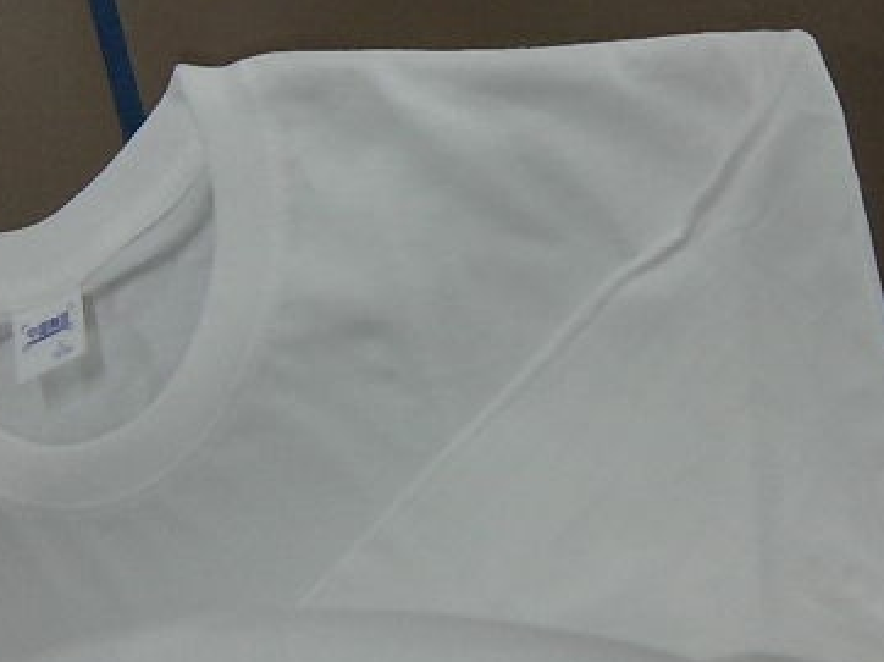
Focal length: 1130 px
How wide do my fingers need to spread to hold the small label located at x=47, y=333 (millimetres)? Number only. 21
